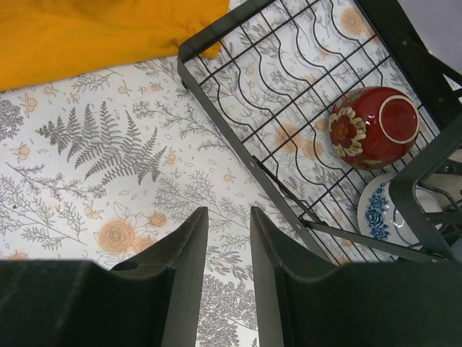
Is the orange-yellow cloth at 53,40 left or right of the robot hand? The orange-yellow cloth at 53,40? left.
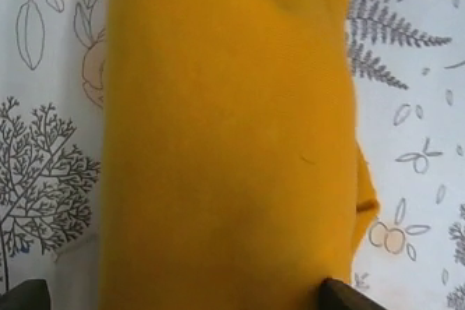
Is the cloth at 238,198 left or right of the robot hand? The cloth at 238,198? right.
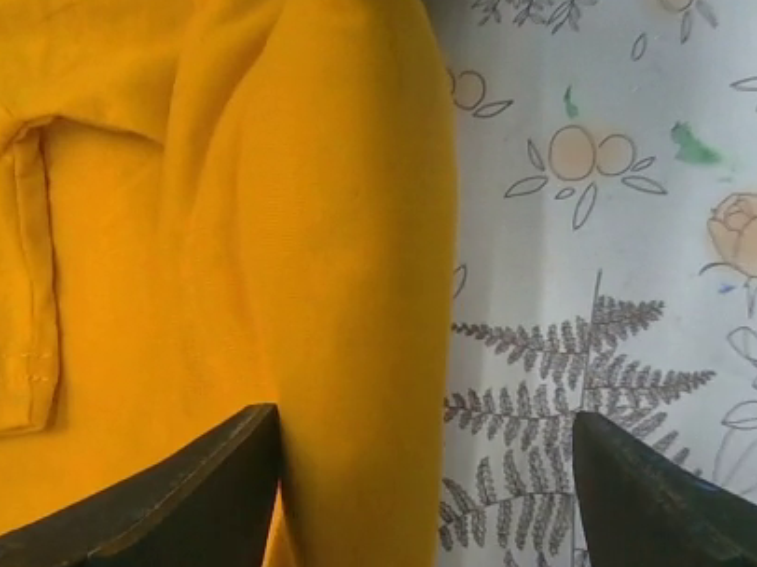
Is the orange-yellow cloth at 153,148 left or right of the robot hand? The orange-yellow cloth at 153,148? left.
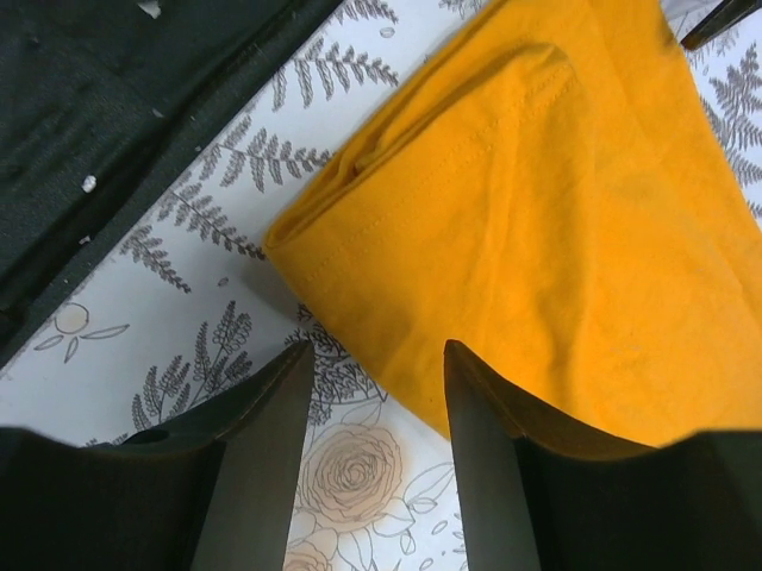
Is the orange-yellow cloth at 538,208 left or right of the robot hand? The orange-yellow cloth at 538,208? right.
